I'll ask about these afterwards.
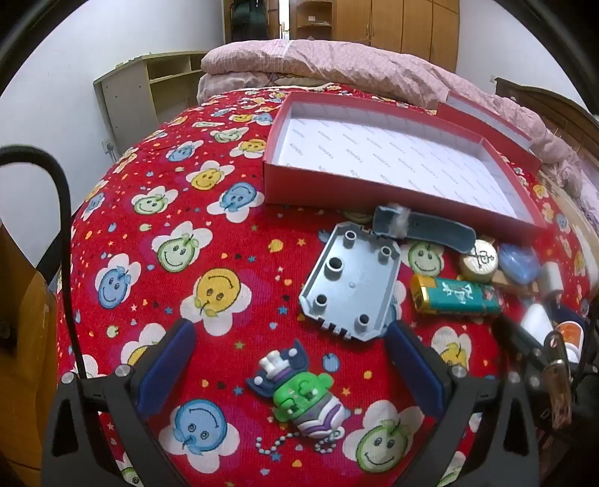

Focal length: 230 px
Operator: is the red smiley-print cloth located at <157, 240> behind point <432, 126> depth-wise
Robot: no
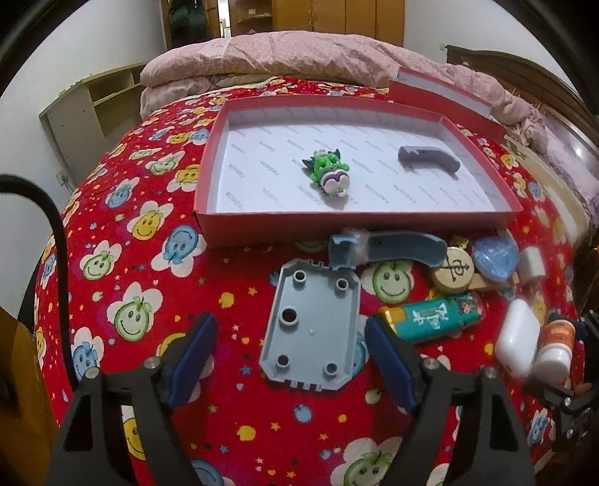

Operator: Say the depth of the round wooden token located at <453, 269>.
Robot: Maybe 118 millimeters.
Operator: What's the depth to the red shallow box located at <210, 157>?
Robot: Looks like 152 millimeters.
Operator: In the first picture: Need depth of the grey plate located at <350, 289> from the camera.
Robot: I'd say 121 millimeters.
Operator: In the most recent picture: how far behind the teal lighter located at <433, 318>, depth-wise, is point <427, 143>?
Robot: Approximately 119 millimeters.
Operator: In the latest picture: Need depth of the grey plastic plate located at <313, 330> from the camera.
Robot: Roughly 114 millimeters from the viewpoint.
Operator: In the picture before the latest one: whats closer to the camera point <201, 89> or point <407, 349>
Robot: I'd say point <407, 349>.
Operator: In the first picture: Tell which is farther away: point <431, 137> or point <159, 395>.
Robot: My answer is point <431, 137>.
